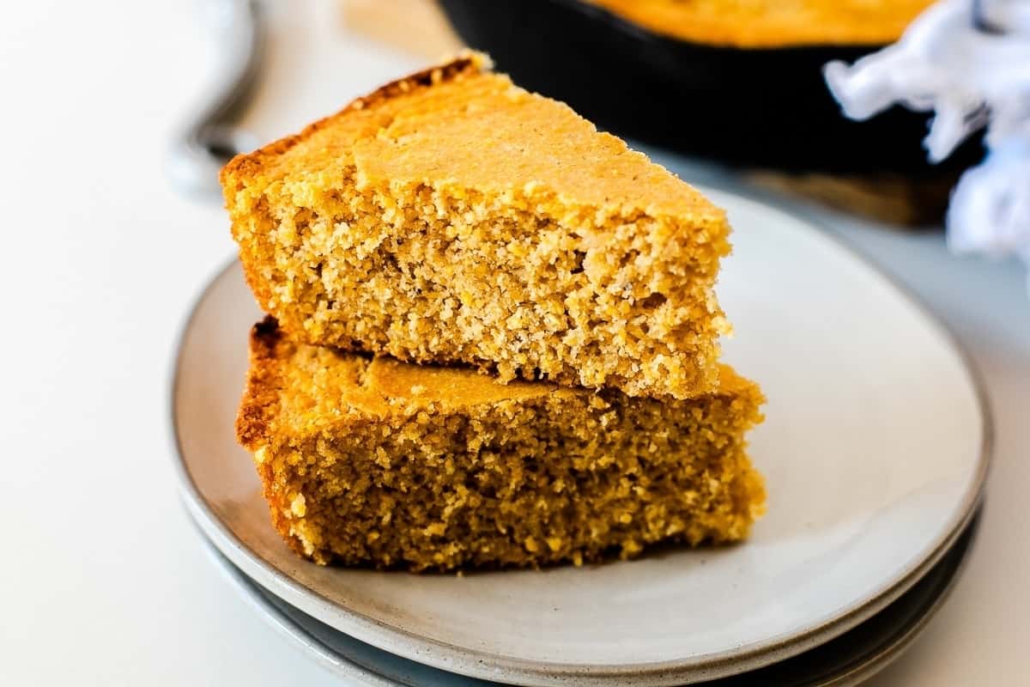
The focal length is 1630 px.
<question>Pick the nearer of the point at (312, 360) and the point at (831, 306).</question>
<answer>The point at (312, 360)</answer>
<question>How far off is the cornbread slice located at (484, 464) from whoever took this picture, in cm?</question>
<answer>Approx. 32.6 centimeters</answer>
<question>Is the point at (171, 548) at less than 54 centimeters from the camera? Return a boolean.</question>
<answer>True</answer>
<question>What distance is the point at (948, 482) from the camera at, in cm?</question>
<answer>Approx. 33.7 centimeters</answer>
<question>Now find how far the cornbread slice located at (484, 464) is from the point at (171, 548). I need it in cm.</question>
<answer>Approx. 7.5 centimeters</answer>
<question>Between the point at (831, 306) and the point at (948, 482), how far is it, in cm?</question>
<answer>Approx. 7.0 centimeters</answer>
